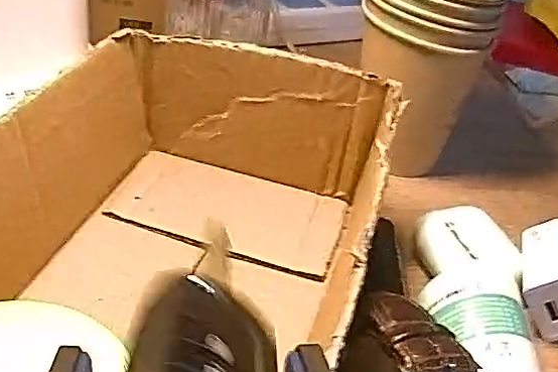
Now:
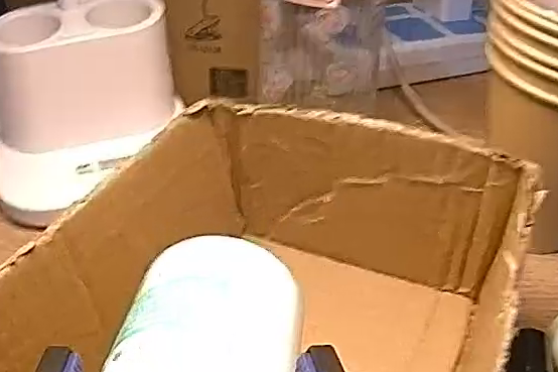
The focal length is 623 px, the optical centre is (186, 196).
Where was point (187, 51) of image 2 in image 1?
[102, 3]
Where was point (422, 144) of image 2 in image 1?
[306, 67]
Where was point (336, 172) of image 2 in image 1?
[234, 92]
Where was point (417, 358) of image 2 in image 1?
[302, 243]
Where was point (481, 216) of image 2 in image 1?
[354, 128]
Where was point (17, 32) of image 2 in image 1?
out of view
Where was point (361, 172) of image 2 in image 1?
[254, 92]
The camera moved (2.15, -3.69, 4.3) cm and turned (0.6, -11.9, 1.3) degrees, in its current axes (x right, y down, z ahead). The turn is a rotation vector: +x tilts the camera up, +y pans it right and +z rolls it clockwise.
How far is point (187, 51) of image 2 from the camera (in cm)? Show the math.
Match in image 1: (102, 3)
Lens distortion: too large to triangulate
Depth: about 33.9 cm
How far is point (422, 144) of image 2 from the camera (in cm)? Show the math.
Match in image 1: (306, 67)
Lens distortion: too large to triangulate
Depth: about 20.4 cm
